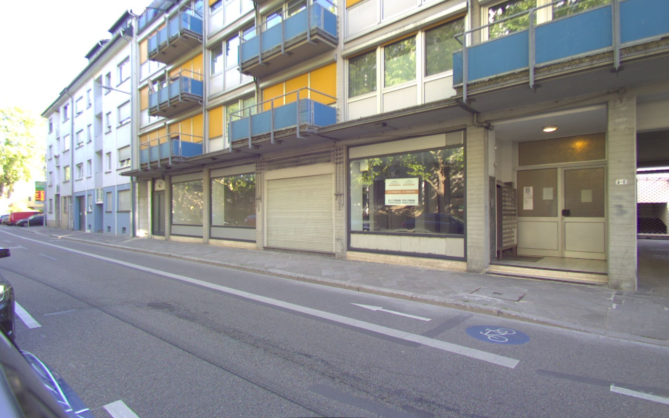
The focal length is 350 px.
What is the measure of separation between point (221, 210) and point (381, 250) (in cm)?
924

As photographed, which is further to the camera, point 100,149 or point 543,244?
point 100,149

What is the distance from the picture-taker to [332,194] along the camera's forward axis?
10.8 metres

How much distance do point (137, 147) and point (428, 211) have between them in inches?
690

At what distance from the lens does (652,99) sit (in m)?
6.36

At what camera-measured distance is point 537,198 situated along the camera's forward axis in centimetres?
925

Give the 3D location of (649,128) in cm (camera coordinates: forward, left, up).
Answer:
(648, -596, 144)

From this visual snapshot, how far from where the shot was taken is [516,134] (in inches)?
360

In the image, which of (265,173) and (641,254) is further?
(265,173)

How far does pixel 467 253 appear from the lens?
8243 millimetres

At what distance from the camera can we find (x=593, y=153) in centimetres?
847

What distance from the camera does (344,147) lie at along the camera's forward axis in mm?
10456

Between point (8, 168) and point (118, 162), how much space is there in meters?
76.3

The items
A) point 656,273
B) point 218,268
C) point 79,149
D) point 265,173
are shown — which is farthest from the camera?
point 79,149

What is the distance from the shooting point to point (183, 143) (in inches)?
597

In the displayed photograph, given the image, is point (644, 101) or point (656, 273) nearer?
point (644, 101)

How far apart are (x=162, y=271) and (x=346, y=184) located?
5772 millimetres

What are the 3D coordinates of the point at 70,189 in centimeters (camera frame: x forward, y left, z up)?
(3220, 2401, 167)

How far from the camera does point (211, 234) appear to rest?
616 inches

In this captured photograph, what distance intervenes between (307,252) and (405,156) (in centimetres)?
440

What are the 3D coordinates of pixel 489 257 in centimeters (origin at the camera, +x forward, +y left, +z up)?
(778, -358, -109)

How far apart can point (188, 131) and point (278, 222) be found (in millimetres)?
7888

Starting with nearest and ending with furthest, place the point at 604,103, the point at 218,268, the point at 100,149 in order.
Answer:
the point at 604,103
the point at 218,268
the point at 100,149
